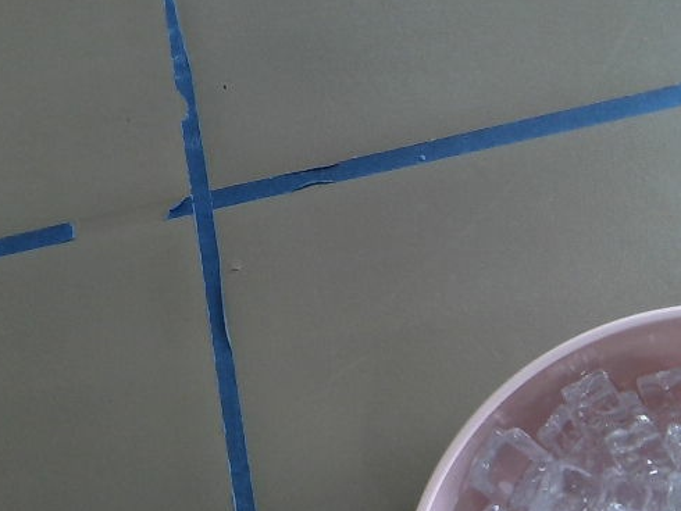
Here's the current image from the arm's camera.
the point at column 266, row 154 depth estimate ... 0.328 m
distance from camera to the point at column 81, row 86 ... 0.349 m
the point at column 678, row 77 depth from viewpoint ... 0.302 m
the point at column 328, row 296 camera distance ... 0.314 m
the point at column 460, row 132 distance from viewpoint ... 0.315 m
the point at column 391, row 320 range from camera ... 0.308 m
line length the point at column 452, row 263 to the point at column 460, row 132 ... 0.064 m
